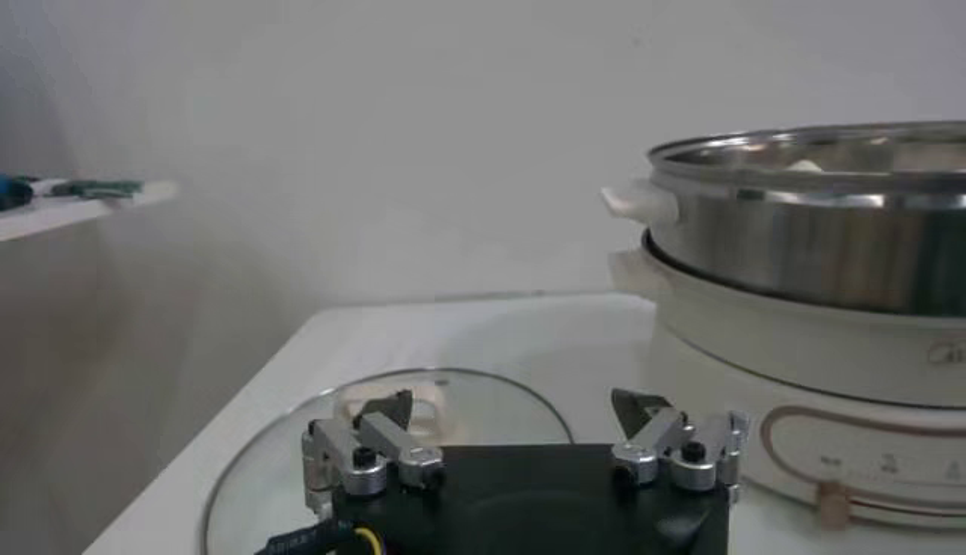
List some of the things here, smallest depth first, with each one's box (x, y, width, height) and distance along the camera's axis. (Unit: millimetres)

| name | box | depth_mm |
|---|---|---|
| stainless steel steamer pot | [602, 122, 364, 195] | 245 |
| white electric cooker | [602, 122, 364, 406] | 268 |
| glass pot lid | [201, 368, 371, 187] | 376 |

